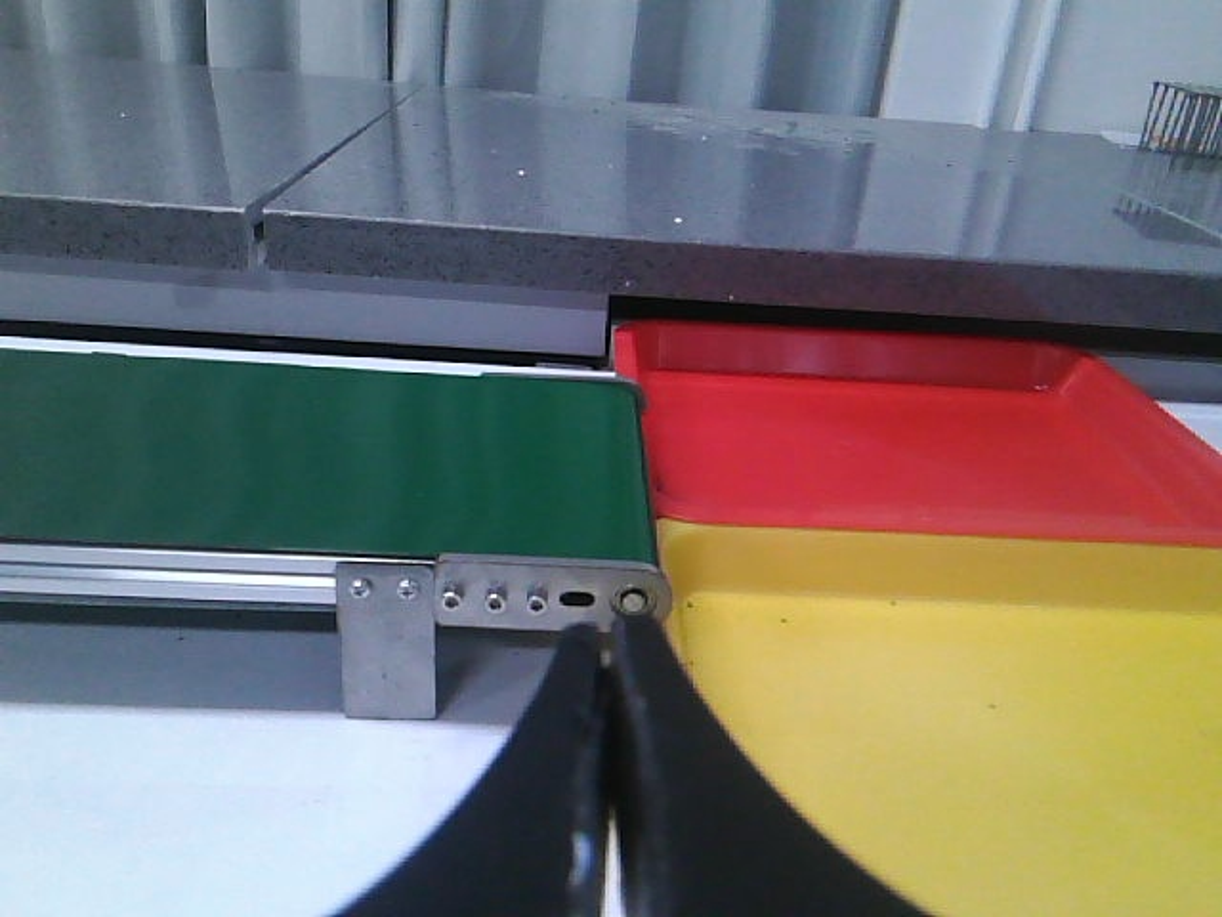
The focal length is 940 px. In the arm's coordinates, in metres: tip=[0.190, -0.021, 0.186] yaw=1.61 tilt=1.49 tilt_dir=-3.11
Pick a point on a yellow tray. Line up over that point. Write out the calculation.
Yellow tray: at (986, 711)
Where the gripper would land: below the image
Error right in the image ≈ 0.146 m
Error up in the image ≈ 0.194 m
Image right, in the arm's axes = (cos(yaw), sin(yaw)) = (cos(1.61), sin(1.61)) = (-0.039, 0.999)
Image up, in the arm's axes = (-sin(yaw), cos(yaw)) = (-0.999, -0.039)
Move = error right × image right + error up × image up = 0.146 × (-0.039, 0.999) + 0.194 × (-0.999, -0.039) = (-0.200, 0.138) m
Target = tip + move = (0.190, -0.021) + (-0.200, 0.138) = (-0.010, 0.117) m
Length of the move = √((-0.200)² + 0.138²) = 0.243 m
Lined up before the move (within 0.02 m)? 0.243 ≥ 0.02, so no
